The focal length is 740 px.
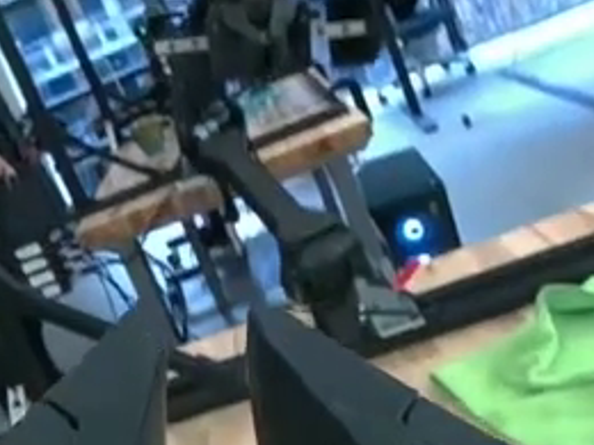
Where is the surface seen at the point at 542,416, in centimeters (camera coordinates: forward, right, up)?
(66.6, 19.7, -16.0)

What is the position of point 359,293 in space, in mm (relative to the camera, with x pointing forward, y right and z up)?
(855, 64, -78)

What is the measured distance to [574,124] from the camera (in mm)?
3797

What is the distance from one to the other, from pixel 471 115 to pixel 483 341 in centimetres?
379.1

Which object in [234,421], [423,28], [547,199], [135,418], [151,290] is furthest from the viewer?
[423,28]

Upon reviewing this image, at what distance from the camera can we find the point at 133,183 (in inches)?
80.24

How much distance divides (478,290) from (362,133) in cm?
100.6

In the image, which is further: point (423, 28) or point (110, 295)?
point (423, 28)

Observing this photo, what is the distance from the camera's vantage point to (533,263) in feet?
2.928

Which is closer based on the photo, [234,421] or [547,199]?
[234,421]

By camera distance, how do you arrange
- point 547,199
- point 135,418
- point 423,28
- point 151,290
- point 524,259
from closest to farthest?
point 135,418 < point 524,259 < point 151,290 < point 547,199 < point 423,28

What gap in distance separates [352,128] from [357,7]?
122.4 cm

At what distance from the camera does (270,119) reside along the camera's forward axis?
2.023 m

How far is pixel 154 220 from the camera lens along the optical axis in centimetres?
184.7

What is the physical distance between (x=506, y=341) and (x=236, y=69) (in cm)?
38.9

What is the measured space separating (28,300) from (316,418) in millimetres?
782

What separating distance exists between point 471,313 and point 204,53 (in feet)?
1.415

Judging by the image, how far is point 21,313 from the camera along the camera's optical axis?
805 millimetres

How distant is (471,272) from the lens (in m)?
0.925

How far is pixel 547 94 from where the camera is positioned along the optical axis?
14.275 feet

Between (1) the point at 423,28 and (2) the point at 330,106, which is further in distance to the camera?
(1) the point at 423,28

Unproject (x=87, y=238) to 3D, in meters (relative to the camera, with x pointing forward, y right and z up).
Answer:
(1.829, -0.530, -0.041)

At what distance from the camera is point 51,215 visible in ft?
6.772
